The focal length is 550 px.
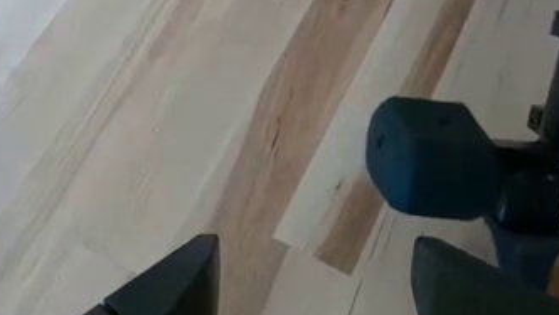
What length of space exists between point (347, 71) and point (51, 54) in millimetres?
174

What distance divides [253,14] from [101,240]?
15.8 centimetres

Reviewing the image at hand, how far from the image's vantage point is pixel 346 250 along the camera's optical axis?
0.278 metres

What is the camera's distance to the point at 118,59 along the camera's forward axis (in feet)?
1.048

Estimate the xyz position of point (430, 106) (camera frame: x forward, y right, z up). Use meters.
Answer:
(0.238, 0.065, 0.022)

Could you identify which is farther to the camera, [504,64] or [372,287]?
[504,64]

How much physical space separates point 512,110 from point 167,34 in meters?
0.204

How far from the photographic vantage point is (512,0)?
0.335 m

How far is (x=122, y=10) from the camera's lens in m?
0.332

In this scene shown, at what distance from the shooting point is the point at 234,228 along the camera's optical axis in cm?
28.2

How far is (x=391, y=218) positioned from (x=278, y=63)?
0.110 m

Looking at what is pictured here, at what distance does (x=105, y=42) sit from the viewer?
1.062ft

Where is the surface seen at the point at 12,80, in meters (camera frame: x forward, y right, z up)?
(0.314, -0.155, 0.045)

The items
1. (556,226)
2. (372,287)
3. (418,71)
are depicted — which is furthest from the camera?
(418,71)

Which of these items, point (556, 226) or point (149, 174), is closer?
point (556, 226)

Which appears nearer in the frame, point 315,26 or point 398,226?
point 398,226

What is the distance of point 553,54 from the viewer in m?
0.321

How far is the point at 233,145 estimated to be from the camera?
300 mm

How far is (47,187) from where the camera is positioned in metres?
0.290

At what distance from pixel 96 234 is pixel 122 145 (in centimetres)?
5.1

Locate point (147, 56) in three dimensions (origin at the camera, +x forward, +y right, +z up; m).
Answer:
(0.321, -0.078, 0.059)

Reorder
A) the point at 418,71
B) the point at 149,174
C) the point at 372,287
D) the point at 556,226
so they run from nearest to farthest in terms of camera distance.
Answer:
the point at 556,226
the point at 372,287
the point at 149,174
the point at 418,71

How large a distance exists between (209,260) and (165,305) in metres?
0.021
